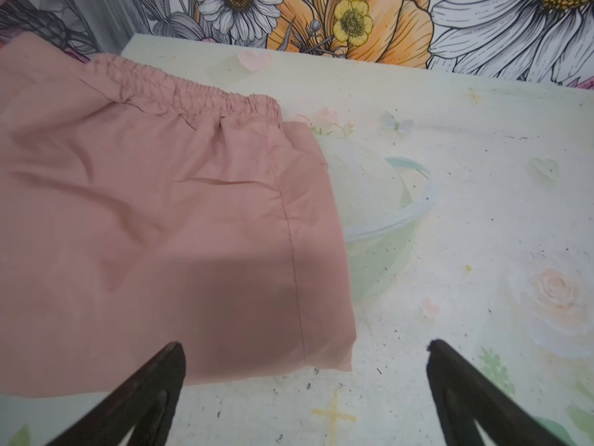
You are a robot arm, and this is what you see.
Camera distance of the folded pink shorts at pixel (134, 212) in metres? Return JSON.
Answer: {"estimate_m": 0.190}
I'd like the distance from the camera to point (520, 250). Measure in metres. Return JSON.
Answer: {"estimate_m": 0.252}
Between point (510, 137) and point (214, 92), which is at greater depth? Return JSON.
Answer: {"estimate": "point (510, 137)"}
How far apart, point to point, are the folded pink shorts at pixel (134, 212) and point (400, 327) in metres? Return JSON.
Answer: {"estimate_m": 0.231}
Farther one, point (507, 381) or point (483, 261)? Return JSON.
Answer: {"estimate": "point (483, 261)"}
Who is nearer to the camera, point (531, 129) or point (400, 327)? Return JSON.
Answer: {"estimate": "point (400, 327)"}
